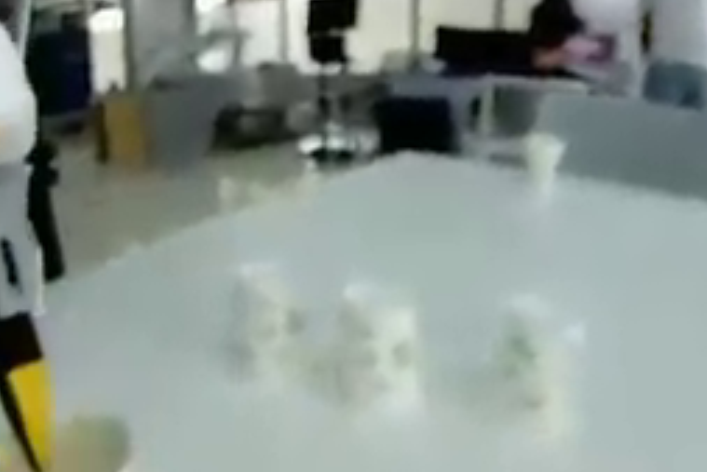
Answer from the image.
**Question:** Can you tell how far the cup near (378,325) is from the camera?
**Answer:** Estimated at 38.9 cm.

**Question:** Let's figure out how wide the cup near (378,325) is.
**Answer:** My estimate is 5.3 cm.

**Question:** Let me know the length of the cup near (378,325).
**Answer:** around 7.9 cm

